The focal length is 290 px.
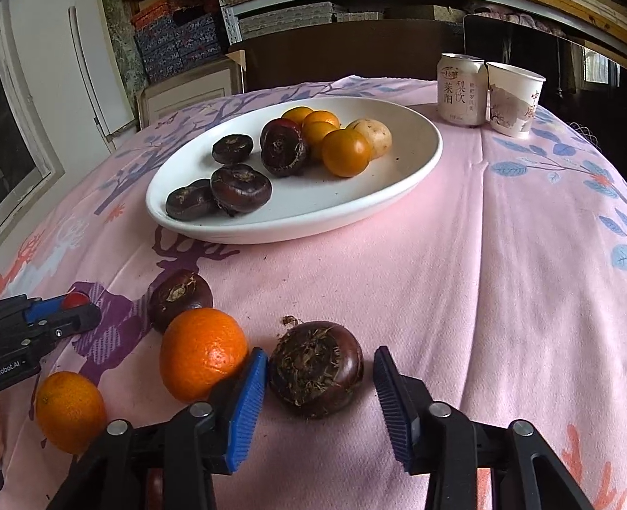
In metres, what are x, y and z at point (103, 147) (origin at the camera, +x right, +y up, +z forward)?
(-1.049, 0.564, 1.111)

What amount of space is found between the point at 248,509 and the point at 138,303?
0.151 metres

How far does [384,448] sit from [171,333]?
97mm

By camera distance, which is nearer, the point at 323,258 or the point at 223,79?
the point at 323,258

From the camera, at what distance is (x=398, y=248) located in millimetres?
171

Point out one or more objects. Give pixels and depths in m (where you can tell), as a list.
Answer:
- drink can [462,89]: 0.267 m
- pink cloth [485,267]: 0.147 m
- dark brown water chestnut [316,368]
- paper cup [514,99]: 0.232 m
- white oval plate [414,158]

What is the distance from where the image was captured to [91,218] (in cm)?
30.1

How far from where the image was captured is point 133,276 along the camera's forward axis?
0.646 feet

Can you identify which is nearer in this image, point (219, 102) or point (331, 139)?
point (331, 139)

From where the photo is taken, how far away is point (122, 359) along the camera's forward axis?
0.145 metres

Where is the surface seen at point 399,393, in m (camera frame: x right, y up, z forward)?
(0.026, -0.042, 0.079)

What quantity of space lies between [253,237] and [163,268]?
88 millimetres

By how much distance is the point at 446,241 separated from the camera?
16.8 cm

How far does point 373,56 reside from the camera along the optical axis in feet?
2.919

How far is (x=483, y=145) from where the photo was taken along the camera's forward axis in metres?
0.251

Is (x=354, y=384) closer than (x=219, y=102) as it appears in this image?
Yes

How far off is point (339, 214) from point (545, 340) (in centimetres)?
12.5

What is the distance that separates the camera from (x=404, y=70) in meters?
0.889
